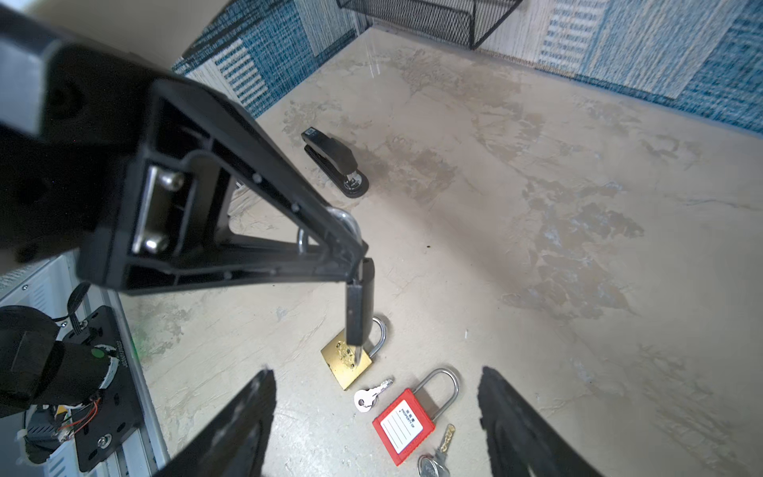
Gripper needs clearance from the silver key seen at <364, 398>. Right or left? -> right
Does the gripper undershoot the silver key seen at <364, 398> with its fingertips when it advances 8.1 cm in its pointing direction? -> yes
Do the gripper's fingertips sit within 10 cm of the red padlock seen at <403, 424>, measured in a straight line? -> no
